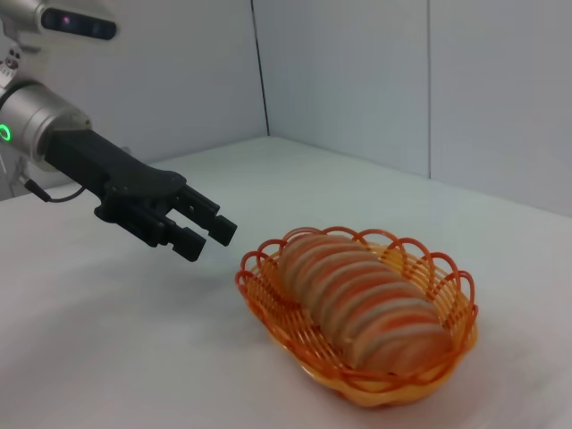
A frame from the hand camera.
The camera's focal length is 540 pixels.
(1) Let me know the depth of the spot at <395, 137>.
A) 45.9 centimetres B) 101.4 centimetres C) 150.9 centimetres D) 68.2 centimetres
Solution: D
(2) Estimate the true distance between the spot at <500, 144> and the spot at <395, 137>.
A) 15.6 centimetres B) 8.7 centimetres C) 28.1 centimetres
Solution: A
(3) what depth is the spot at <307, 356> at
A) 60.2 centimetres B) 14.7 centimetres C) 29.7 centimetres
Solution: C
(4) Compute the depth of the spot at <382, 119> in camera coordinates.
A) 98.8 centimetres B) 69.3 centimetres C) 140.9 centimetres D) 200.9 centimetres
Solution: B
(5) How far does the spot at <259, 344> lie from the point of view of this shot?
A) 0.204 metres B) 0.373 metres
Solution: B
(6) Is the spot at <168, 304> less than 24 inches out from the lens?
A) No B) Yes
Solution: B
